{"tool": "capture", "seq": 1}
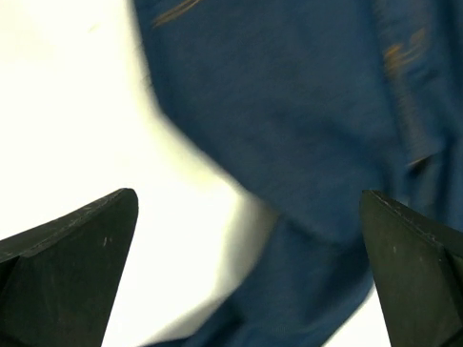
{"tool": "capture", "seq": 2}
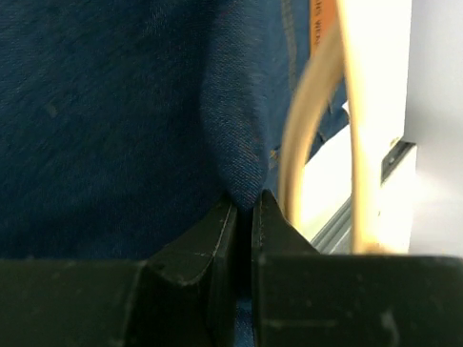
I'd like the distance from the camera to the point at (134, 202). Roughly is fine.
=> 17 centimeters.
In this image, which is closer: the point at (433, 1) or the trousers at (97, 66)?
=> The trousers at (97, 66).
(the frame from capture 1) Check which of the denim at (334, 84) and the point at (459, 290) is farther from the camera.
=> The denim at (334, 84).
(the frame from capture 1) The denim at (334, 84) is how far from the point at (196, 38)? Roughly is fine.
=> 12 centimeters.
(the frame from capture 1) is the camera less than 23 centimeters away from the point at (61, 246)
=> Yes.
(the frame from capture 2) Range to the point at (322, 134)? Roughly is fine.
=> 34 centimeters.
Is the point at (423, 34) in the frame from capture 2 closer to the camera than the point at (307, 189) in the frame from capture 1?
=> No.
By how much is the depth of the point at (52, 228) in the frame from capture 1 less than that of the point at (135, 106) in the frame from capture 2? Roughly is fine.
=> 5 centimeters.
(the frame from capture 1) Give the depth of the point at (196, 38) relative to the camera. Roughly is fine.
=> 28 centimeters.
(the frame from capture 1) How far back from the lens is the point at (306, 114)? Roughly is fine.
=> 30 centimeters.
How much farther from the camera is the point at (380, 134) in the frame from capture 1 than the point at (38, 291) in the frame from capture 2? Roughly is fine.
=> 27 centimeters.
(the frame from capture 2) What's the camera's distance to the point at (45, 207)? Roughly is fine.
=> 14 centimeters.
